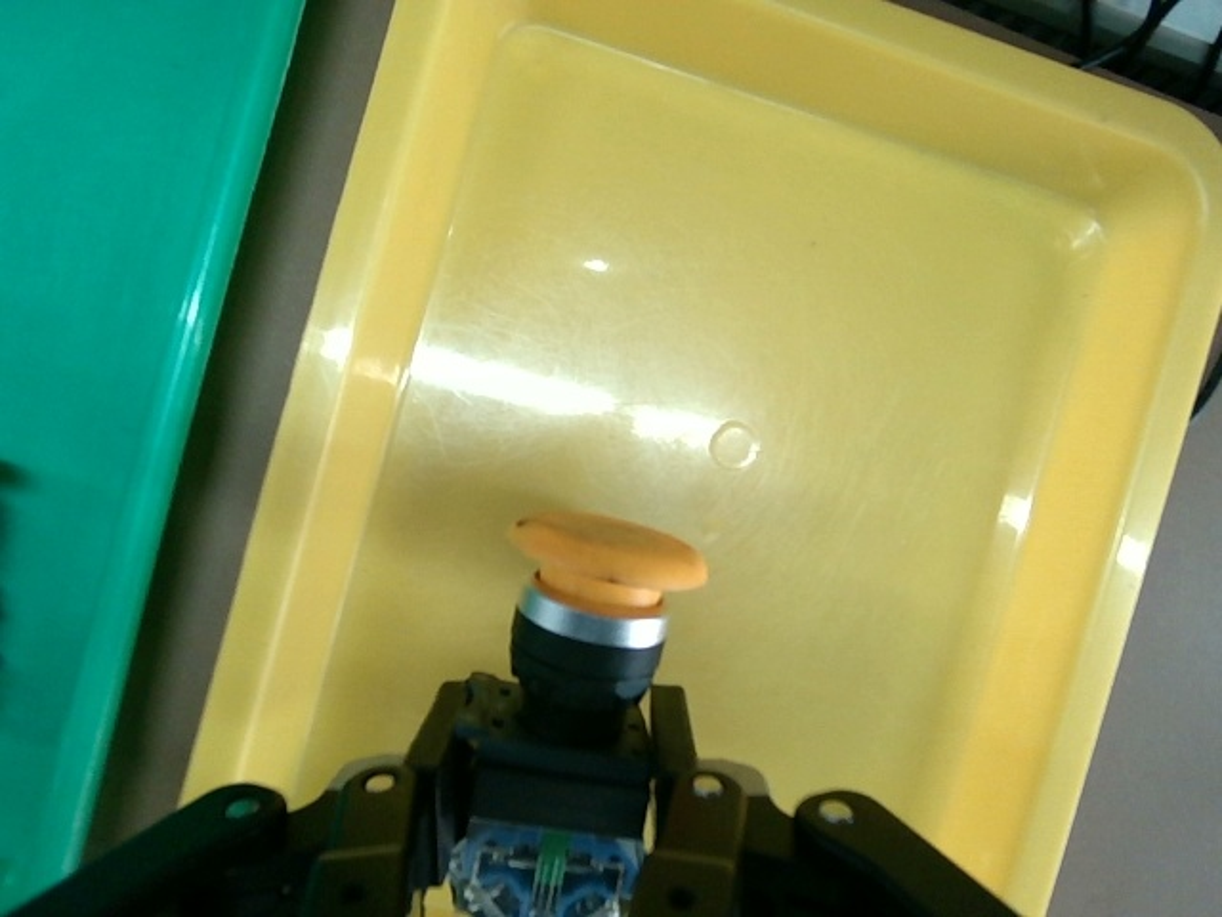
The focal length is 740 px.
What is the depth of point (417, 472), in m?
0.232
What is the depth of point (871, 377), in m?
0.249
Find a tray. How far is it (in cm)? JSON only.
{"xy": [858, 289], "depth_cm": 24.7}
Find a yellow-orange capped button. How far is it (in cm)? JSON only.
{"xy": [604, 554], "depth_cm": 13.3}
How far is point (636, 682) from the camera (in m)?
0.135
